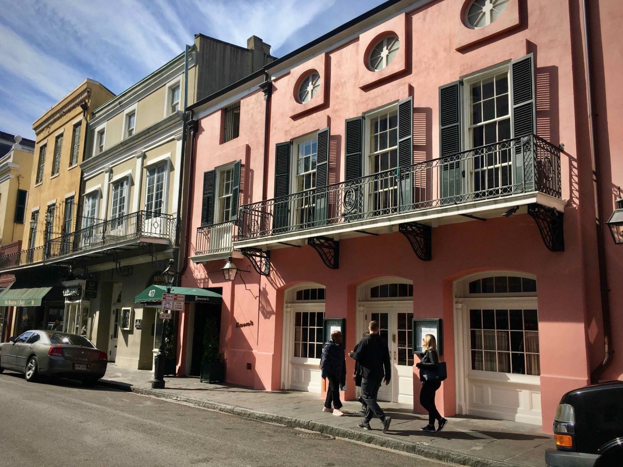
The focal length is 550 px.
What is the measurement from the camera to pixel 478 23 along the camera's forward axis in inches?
428

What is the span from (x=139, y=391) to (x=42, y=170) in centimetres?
2017

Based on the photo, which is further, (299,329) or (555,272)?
(299,329)

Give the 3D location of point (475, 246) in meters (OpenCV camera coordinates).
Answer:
(3.03, 0.24, 10.15)

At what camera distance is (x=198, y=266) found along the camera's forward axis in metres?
17.0

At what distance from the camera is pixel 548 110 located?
9.51 metres

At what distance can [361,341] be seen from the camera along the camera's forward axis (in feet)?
30.6

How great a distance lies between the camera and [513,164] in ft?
29.6

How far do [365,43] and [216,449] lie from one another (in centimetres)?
949

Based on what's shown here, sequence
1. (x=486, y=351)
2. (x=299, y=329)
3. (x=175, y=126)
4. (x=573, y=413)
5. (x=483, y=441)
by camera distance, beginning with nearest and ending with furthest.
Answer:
1. (x=573, y=413)
2. (x=483, y=441)
3. (x=486, y=351)
4. (x=299, y=329)
5. (x=175, y=126)

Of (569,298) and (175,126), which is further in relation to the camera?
(175,126)

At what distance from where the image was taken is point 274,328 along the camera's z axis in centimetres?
1400

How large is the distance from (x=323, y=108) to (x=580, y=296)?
766 centimetres

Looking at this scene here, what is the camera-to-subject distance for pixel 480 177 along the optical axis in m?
9.93

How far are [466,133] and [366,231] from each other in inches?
109

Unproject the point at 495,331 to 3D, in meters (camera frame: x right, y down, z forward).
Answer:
(3.43, 1.83, 10.25)

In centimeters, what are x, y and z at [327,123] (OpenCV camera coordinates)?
(40, -272, 1353)

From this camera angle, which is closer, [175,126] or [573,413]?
[573,413]

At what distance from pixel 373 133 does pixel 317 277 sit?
3.62 metres

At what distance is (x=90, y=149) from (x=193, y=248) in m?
10.8

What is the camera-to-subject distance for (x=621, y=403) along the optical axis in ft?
14.9

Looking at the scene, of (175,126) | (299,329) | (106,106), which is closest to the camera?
(299,329)

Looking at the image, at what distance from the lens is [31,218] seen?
95.3 ft
